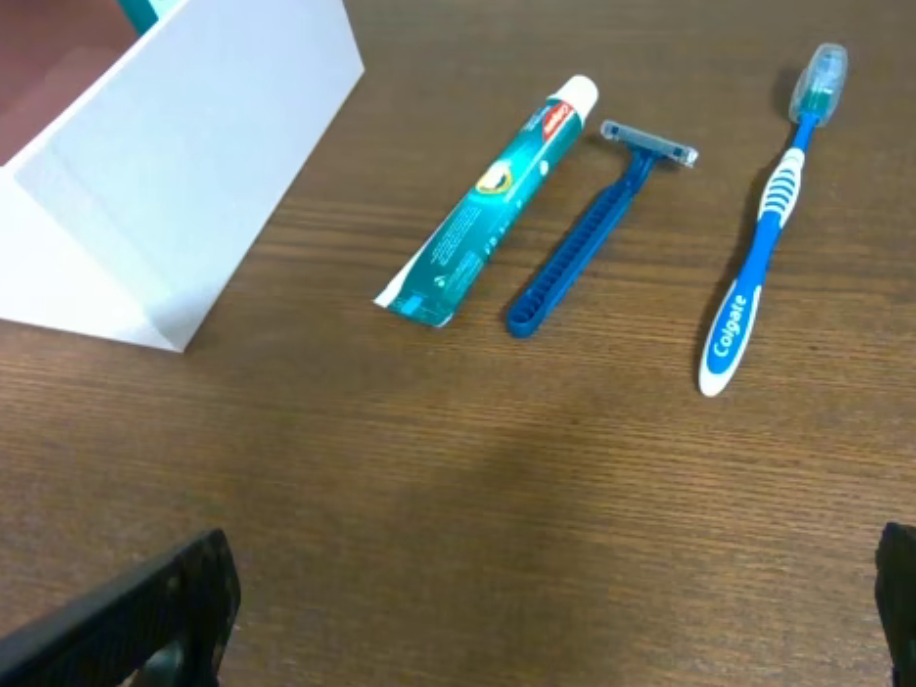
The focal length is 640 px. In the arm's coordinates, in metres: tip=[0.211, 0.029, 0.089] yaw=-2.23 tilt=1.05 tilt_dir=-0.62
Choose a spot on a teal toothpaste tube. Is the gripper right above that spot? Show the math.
Teal toothpaste tube: pixel (425, 292)
Spot straight below the gripper: (564, 667)
Gap right in the picture ≈ -0.051 m
Gap up in the picture ≈ 0.129 m
Picture right, in the arm's axes = (cos(yaw), sin(yaw)) = (cos(-2.23), sin(-2.23)) = (-0.612, -0.790)
Picture up, in the arm's axes = (-sin(yaw), cos(yaw)) = (0.790, -0.612)
Move = gap right · picture right + gap up · picture up = -0.051 · (-0.612, -0.790) + 0.129 · (0.790, -0.612) = (0.133, -0.039) m
Goal = tip + move = (0.211, 0.029) + (0.133, -0.039) = (0.344, -0.010) m
Length of the move = √(0.133² + (-0.039)²) = 0.139 m
Lined up (within 0.02 m)? 0.139 ≥ 0.02, so no
